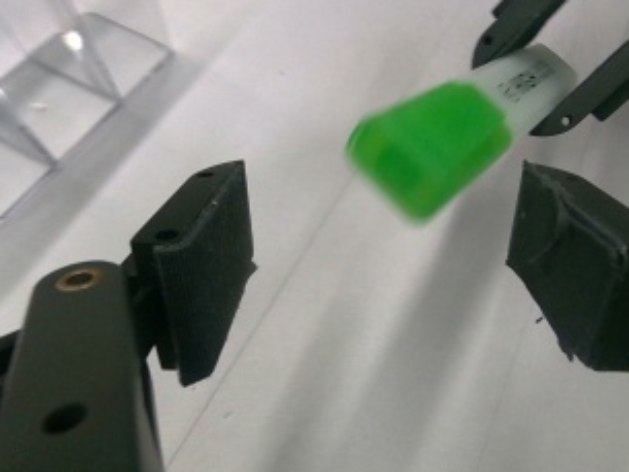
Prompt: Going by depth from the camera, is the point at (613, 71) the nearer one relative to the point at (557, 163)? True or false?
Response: true

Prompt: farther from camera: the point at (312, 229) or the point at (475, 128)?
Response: the point at (312, 229)

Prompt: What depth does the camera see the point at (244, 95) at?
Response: around 22.3 cm

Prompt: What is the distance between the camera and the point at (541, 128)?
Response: around 14.2 cm

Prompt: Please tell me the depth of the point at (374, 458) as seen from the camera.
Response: around 15.1 cm

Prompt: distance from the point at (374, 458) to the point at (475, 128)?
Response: around 11.3 cm

